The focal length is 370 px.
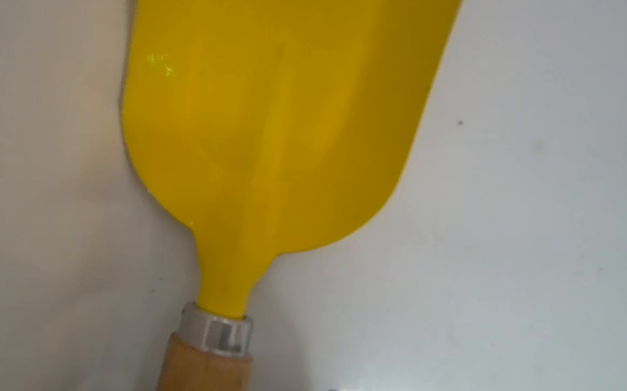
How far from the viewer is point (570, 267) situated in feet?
0.400

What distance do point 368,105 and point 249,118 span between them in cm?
2.8

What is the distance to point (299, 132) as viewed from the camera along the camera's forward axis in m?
0.087

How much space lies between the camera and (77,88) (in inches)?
3.27

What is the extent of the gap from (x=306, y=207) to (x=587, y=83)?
0.279ft

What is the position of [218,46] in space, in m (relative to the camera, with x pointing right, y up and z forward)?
(-0.022, 0.032, 0.083)

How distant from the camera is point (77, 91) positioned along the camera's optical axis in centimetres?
8.3

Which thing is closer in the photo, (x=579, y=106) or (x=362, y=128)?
(x=362, y=128)

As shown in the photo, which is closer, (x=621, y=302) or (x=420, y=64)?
(x=420, y=64)

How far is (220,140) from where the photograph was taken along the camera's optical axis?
0.274 feet

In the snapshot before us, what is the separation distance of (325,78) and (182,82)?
0.109ft

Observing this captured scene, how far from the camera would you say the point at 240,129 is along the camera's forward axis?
0.084 m

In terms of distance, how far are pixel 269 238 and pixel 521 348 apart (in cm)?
8.1

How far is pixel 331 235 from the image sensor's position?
0.091 metres

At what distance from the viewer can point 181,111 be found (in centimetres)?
8.2

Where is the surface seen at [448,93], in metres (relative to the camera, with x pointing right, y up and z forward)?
(0.034, 0.025, 0.110)

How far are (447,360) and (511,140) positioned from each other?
5.9cm

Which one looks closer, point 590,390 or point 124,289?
point 124,289

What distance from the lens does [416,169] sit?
0.109 m

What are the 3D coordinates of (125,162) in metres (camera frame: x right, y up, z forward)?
(-0.048, 0.008, 0.087)

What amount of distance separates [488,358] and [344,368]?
41 millimetres
